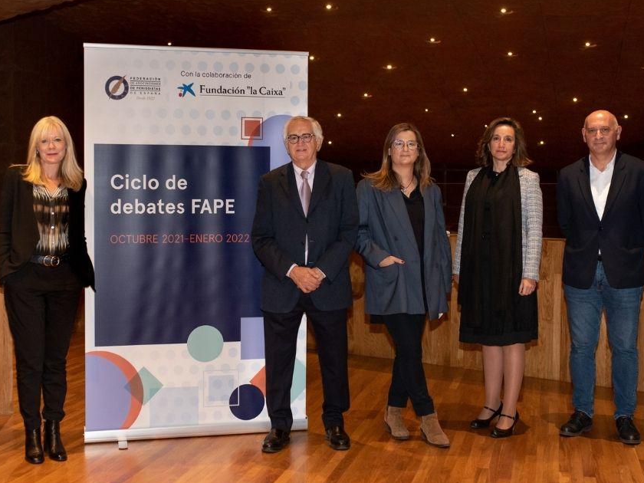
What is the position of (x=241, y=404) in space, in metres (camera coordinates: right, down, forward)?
(-0.47, 0.94, 4.22)

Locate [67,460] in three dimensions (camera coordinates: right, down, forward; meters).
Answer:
(-1.31, 1.13, 3.76)

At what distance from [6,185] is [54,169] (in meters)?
0.24

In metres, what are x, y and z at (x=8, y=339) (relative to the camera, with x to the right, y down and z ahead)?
(-2.04, 0.64, 4.70)

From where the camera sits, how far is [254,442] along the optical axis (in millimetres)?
4081

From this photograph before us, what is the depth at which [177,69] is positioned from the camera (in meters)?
4.00

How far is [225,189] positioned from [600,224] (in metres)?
2.10

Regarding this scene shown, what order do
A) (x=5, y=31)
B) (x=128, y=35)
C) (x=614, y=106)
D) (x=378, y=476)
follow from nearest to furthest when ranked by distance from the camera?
(x=378, y=476), (x=5, y=31), (x=128, y=35), (x=614, y=106)

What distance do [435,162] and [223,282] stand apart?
19.5 m

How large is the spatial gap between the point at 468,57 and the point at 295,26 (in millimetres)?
3004

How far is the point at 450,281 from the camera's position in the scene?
4.26 metres

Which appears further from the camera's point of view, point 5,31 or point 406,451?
point 5,31

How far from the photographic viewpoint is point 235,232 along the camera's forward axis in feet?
13.6

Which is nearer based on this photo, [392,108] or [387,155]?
[387,155]

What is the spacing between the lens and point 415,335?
13.3 feet

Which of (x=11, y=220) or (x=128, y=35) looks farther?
(x=128, y=35)

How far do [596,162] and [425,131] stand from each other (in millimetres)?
14162

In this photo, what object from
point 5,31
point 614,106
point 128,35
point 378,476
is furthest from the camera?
point 614,106

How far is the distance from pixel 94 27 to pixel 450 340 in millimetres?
6677

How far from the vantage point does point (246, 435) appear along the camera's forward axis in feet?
13.8

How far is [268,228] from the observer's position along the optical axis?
12.9ft

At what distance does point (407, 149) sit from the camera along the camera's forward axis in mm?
3957

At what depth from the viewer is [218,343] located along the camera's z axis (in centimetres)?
417
